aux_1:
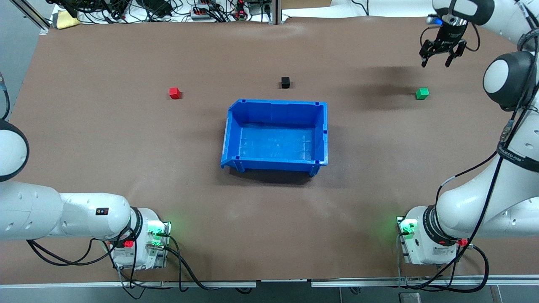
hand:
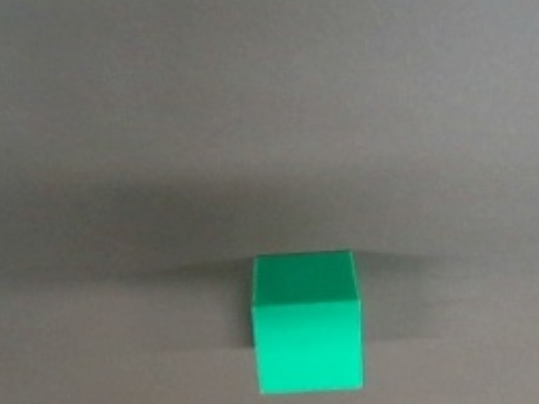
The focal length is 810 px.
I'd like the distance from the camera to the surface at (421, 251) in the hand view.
27.5 cm.
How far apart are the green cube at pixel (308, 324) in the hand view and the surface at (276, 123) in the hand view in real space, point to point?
6.4 cm.
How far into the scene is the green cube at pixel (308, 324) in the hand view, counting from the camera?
24.3 cm.
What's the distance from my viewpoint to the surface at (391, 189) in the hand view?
26.5 cm.
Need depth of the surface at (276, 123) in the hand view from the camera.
25.7 cm.
